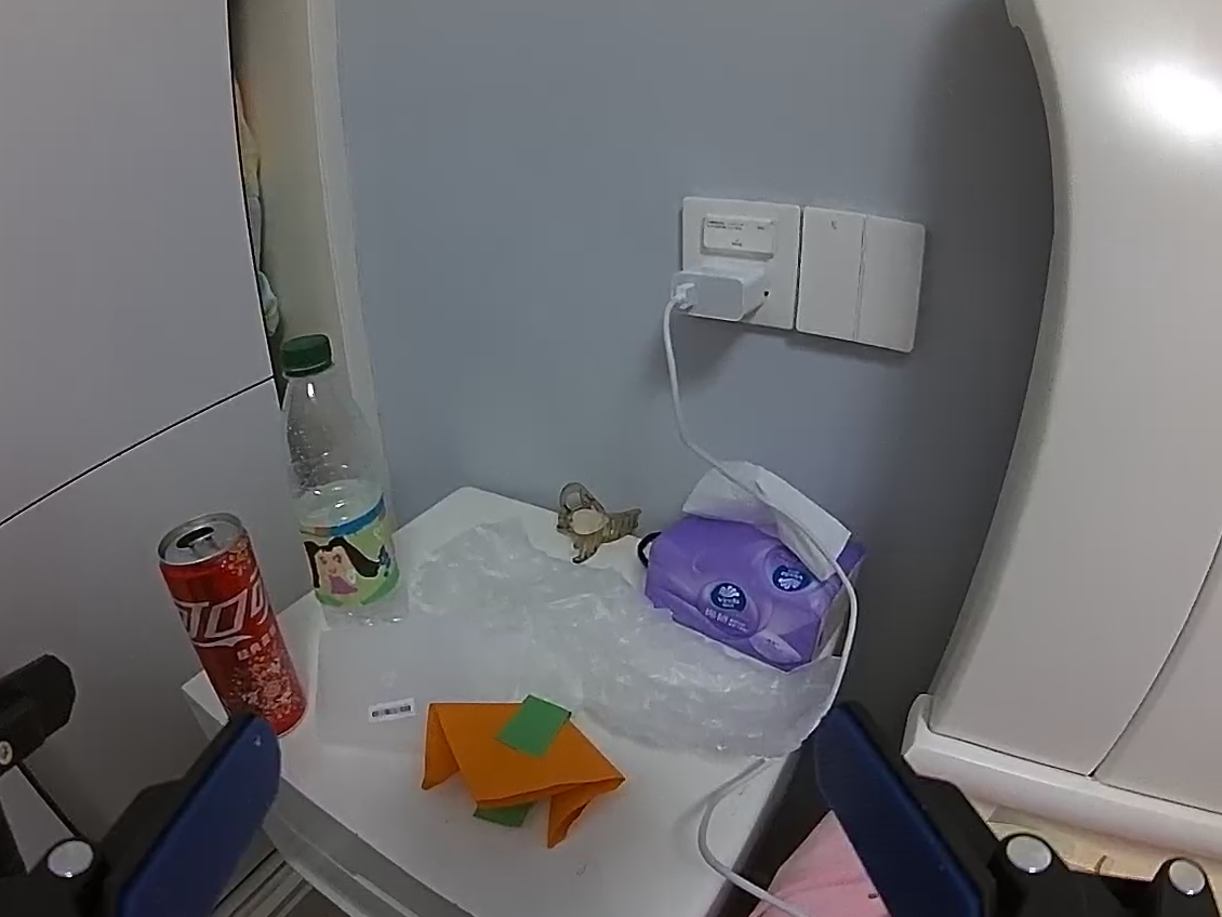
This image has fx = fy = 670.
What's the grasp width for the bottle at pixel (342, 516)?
6.2 centimetres
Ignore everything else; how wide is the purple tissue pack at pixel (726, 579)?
8.1 centimetres
